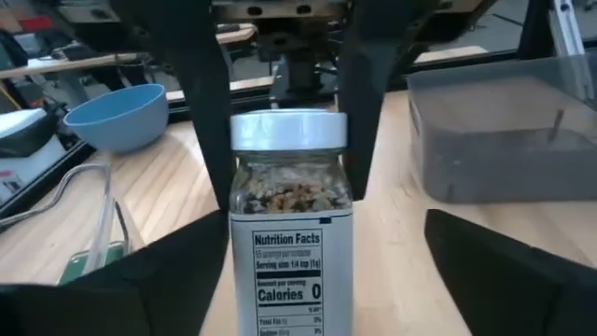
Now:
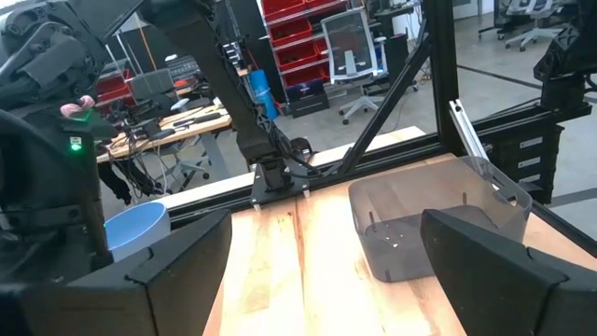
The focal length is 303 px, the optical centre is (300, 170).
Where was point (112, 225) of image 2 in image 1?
[98, 103]
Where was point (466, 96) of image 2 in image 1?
hidden
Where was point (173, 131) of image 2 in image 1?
hidden
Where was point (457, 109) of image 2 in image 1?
[563, 8]
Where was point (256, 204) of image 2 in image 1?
[273, 103]
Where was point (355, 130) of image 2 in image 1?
hidden
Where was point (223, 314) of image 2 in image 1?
hidden
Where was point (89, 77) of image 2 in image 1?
moved
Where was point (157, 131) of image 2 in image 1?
hidden
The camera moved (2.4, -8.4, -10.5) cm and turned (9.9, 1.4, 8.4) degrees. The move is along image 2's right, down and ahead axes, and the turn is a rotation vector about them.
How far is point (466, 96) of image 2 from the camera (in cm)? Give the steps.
Match in image 1: hidden, so can't triangulate
Depth ≈ 303.9 cm
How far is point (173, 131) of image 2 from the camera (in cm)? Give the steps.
Match in image 1: hidden, so can't triangulate
Depth ≈ 179.8 cm
